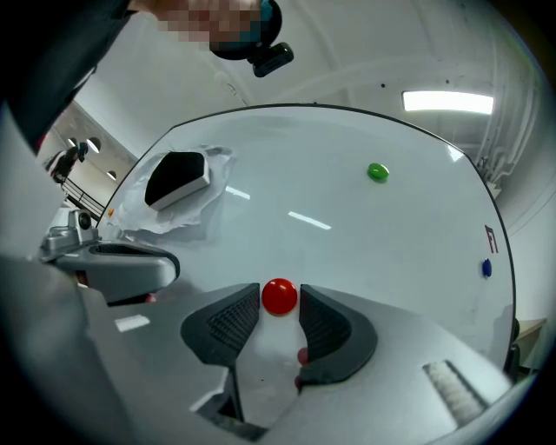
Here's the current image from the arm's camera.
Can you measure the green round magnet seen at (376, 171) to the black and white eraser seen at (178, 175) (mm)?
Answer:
281
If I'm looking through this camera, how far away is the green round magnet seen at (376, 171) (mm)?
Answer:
150
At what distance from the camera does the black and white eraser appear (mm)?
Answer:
158
